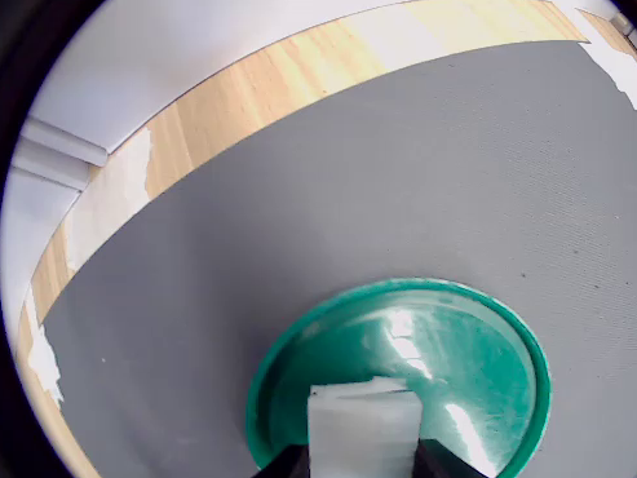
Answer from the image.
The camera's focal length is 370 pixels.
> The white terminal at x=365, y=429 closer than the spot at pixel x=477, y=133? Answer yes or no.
Yes
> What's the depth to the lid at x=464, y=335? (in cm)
The lid at x=464, y=335 sits about 8.3 centimetres away.
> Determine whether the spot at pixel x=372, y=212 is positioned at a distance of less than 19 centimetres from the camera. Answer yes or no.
Yes
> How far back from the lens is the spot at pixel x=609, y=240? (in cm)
The camera is 8.3 centimetres from the spot at pixel x=609, y=240.
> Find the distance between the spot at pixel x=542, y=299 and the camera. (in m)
It's about 0.085 metres away.
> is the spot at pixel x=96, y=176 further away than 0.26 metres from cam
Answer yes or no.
No
